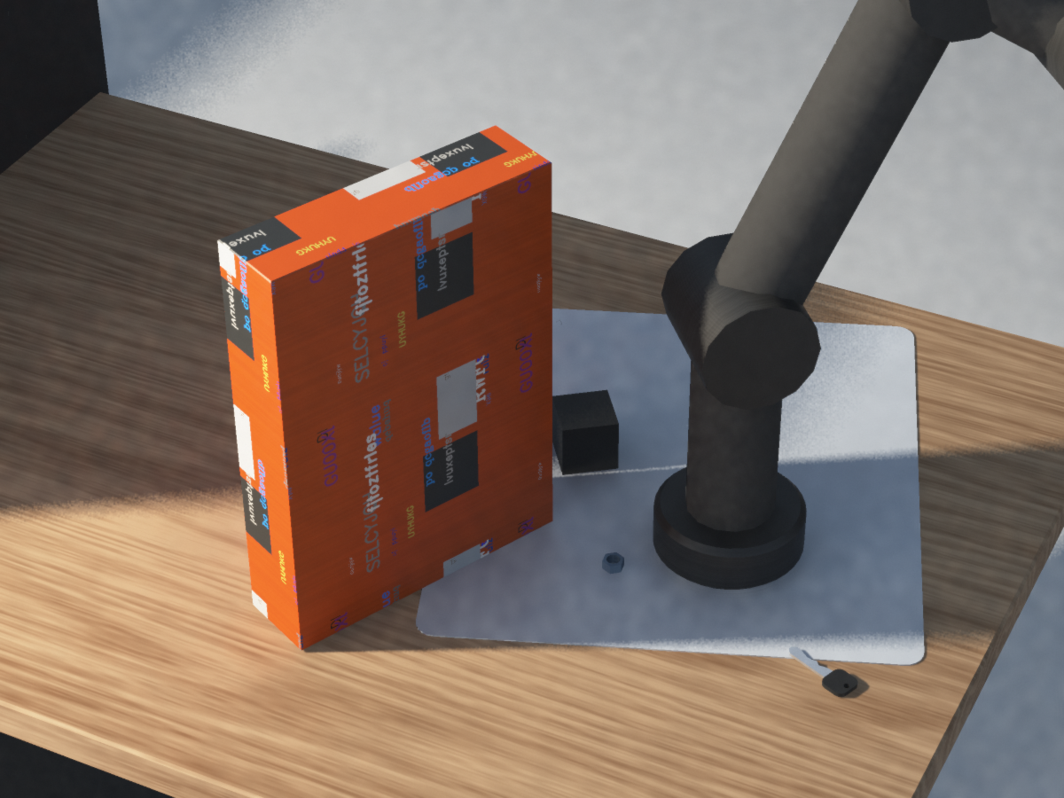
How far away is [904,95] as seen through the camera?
1.484m

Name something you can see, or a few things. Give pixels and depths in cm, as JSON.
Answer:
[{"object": "cube", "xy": [585, 432], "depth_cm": 173.7}, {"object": "nut", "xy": [613, 559], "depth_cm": 168.2}]

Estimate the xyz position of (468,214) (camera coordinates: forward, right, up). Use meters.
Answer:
(1.521, -0.038, 0.109)

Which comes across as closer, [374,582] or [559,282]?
[374,582]

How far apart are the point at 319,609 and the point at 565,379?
317 mm

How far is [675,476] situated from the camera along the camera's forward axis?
1.699 meters

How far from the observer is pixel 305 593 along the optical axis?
1594 millimetres

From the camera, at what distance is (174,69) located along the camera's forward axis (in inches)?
157.91

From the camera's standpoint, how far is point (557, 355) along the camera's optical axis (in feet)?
6.120

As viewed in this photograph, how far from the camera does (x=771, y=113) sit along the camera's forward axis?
3.896 m

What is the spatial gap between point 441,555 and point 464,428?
0.315 ft

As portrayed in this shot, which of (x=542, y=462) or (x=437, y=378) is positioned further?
(x=542, y=462)

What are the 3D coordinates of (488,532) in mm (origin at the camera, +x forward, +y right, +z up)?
(1679, -28, -87)

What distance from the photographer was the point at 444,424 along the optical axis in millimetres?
1599

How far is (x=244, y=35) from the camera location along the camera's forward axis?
4.094m

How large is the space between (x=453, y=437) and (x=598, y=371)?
0.262 meters

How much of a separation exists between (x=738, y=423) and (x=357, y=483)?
0.239m

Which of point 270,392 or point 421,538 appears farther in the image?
point 421,538
